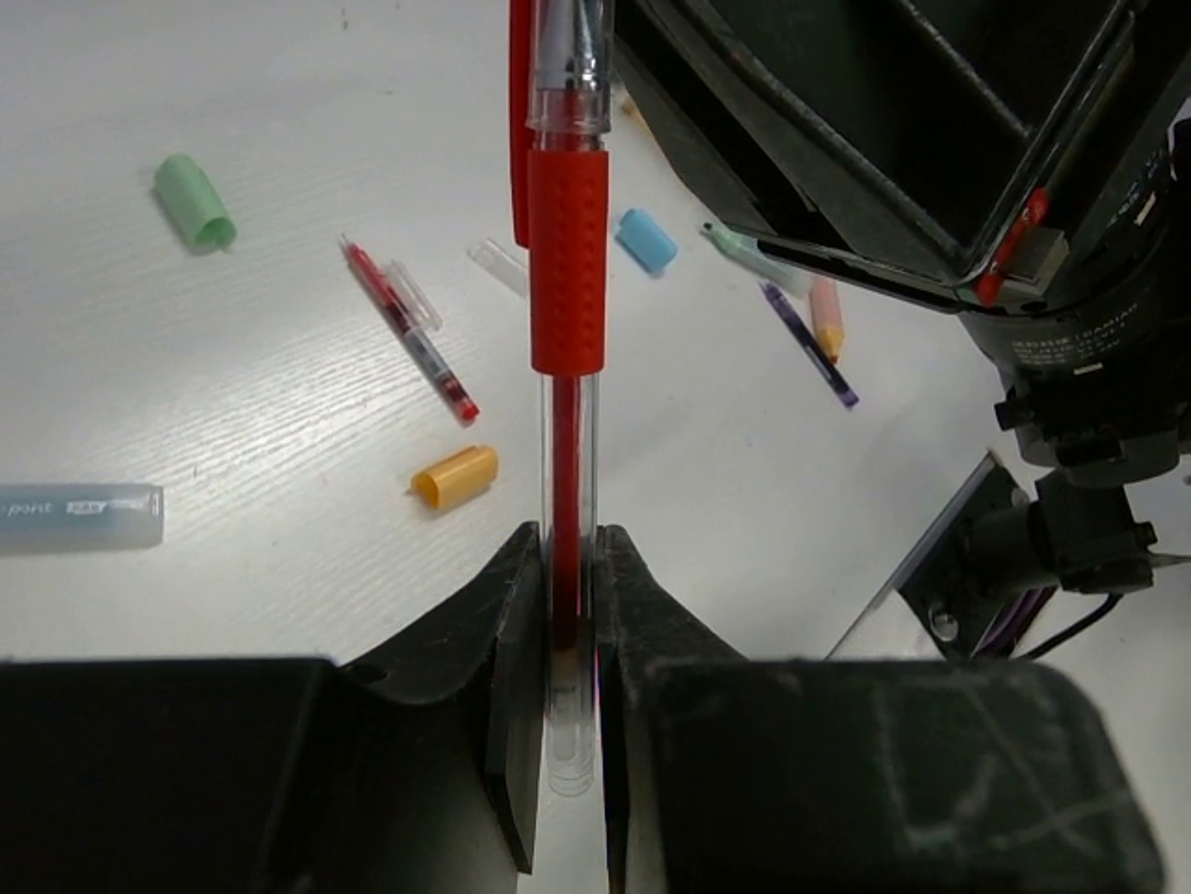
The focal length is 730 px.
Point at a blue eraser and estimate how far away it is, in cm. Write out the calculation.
Position in the image: (646, 239)
Edge pixels: (622, 217), (669, 265)
Apparent span = √((669 - 622)² + (265 - 217)²) = 67 px
Real span ≈ 4.5 cm
Depth = focal length · real span / apparent span = 730 · 4.5 / 67 = 49.0 cm
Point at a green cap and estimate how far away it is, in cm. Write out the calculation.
Position in the image: (194, 200)
Edge pixels: (169, 220), (217, 191)
Apparent span = √((217 - 169)² + (220 - 191)²) = 56 px
Real span ≈ 2.8 cm
Depth = focal length · real span / apparent span = 730 · 2.8 / 56 = 36.5 cm
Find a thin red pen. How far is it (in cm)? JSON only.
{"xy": [410, 330], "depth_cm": 39.3}
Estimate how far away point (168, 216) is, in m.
0.352
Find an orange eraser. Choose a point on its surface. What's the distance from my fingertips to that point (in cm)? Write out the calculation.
Where the fingertips would meet: at (572, 537), depth ≈ 14.9 cm
Orange eraser: at (454, 477), depth ≈ 36.1 cm
Forward = object depth - fingertip depth = 36.1 - 14.9 = 21.2 cm
Right of the fingertips ≈ -6.6 cm
Down from the fingertips ≈ -0.6 cm
Total distance = √(forward² + right² + down²) = √(21.2² + (-6.6)² + (-0.6)²) = 22.2 cm
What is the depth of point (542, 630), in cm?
12.3
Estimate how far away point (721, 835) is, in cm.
2.9
